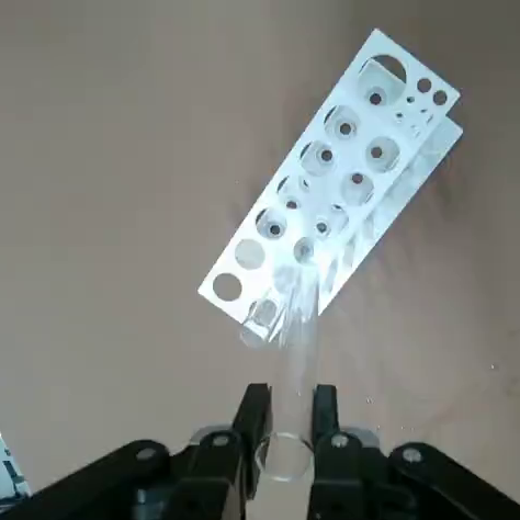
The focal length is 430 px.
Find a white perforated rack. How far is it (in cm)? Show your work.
Pixel: (331, 181)
Endpoints: (247, 329), (427, 67)
Apparent size = √((427 - 247)² + (329 - 67)²) = 318 px
Real size ≈ 22.2 cm
Distance = focal length × real size / apparent size = 430 × 22.2 / 318 = 30.0 cm
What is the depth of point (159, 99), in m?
0.38
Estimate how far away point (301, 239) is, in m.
0.31
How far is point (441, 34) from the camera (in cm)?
34.7
